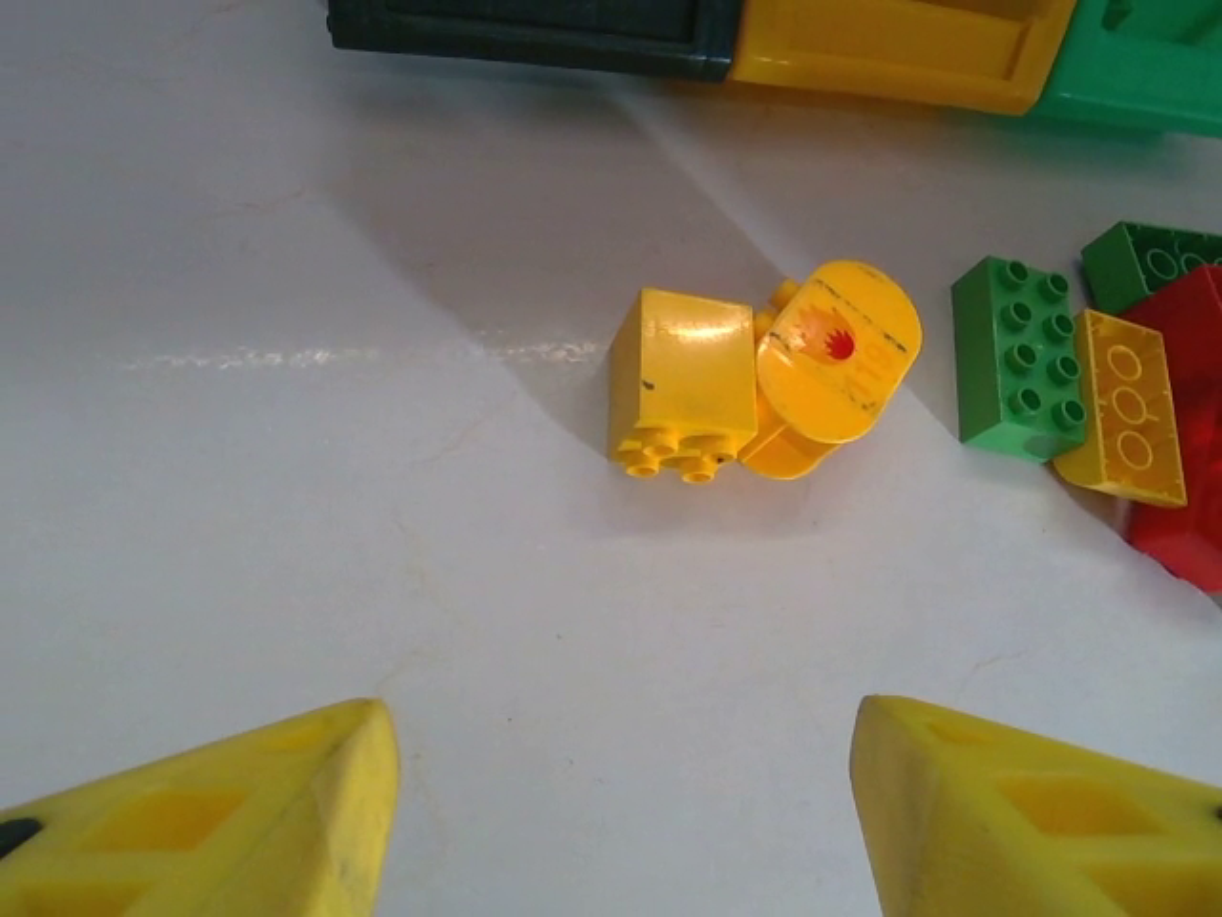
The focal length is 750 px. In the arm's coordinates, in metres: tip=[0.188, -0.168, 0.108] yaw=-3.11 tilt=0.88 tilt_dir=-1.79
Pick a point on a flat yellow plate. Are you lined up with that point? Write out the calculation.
Flat yellow plate: pixel (1127, 405)
Going straight down, the gripper lands at: (509, 750)
Offset right in the image ≈ 0.195 m
Offset up in the image ≈ 0.105 m
Image right, in the arm's axes = (cos(yaw), sin(yaw)) = (cos(-3.11), sin(-3.11)) = (-1.000, -0.032)
Image up, in the arm's axes = (-sin(yaw), cos(yaw)) = (0.032, -1.000)
Move = offset right × image right + offset up × image up = 0.195 × (-1.000, -0.032) + 0.105 × (0.032, -1.000) = (-0.192, -0.111) m
Target = tip + move = (0.188, -0.168) + (-0.192, -0.111) = (-0.004, -0.279) m
Length of the move = √((-0.192)² + (-0.111)²) = 0.222 m
Lined up (within 0.02 m)? 0.222 ≥ 0.02, so no
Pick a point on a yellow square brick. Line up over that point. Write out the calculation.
Yellow square brick: pixel (682, 377)
Going straight down, the gripper lands at: (509, 750)
Offset right in the image ≈ 0.034 m
Offset up in the image ≈ 0.087 m
Image right, in the arm's axes = (cos(yaw), sin(yaw)) = (cos(-3.11), sin(-3.11)) = (-1.000, -0.032)
Image up, in the arm's axes = (-sin(yaw), cos(yaw)) = (0.032, -1.000)
Move = offset right × image right + offset up × image up = 0.034 × (-1.000, -0.032) + 0.087 × (0.032, -1.000) = (-0.031, -0.088) m
Target = tip + move = (0.188, -0.168) + (-0.031, -0.088) = (0.157, -0.256) m
Length of the move = √((-0.031)² + (-0.088)²) = 0.093 m
Lined up before moving (within 0.02 m)? 0.093 ≥ 0.02, so no
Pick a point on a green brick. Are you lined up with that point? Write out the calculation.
Green brick: pixel (1022, 358)
Going straight down, the gripper lands at: (509, 750)
Offset right in the image ≈ 0.156 m
Offset up in the image ≈ 0.117 m
Image right, in the arm's axes = (cos(yaw), sin(yaw)) = (cos(-3.11), sin(-3.11)) = (-1.000, -0.032)
Image up, in the arm's axes = (-sin(yaw), cos(yaw)) = (0.032, -1.000)
Move = offset right × image right + offset up × image up = 0.156 × (-1.000, -0.032) + 0.117 × (0.032, -1.000) = (-0.152, -0.122) m
Target = tip + move = (0.188, -0.168) + (-0.152, -0.122) = (0.036, -0.290) m
Length of the move = √((-0.152)² + (-0.122)²) = 0.195 m
Lined up (within 0.02 m)? 0.195 ≥ 0.02, so no
